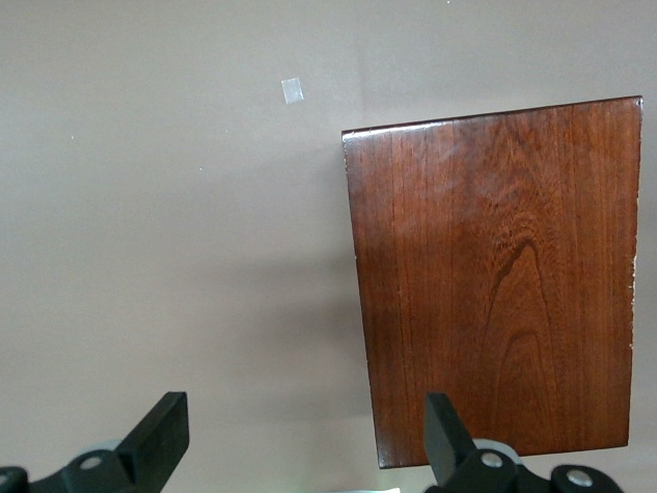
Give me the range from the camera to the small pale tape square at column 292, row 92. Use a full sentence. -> From where the picture was taken, the small pale tape square at column 292, row 92 is about 54cm away.
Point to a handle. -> There isn't a handle in this view.
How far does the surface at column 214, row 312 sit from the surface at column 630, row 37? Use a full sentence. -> A straight line from the surface at column 630, row 37 to the surface at column 214, row 312 would be 68cm long.
